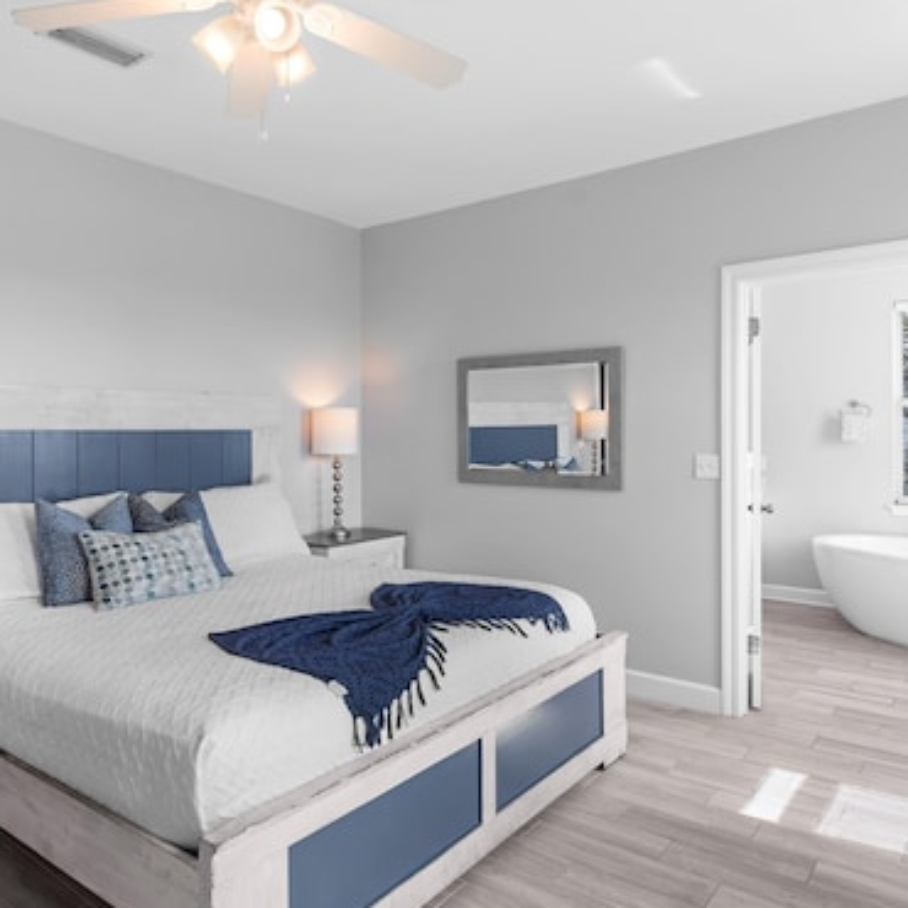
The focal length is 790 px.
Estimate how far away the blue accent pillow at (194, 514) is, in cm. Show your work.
Endpoints: (188, 490), (222, 577)
Physical span ≈ 41.4 cm
Span in pixels = sqrt((222 - 188)^2 + (577 - 490)^2) = 93 px
Distance from the camera = focal length * physical span / span in pixels = 790 * 41.4 / 93 = 351.7 cm
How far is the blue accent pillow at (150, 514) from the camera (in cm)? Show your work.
Endpoints: (129, 517), (167, 517)
Physical span ≈ 16.3 cm
Span in pixels = 167 - 129 = 38 px
Distance from the camera = focal length * physical span / span in pixels = 790 * 16.3 / 38 = 338.9 cm
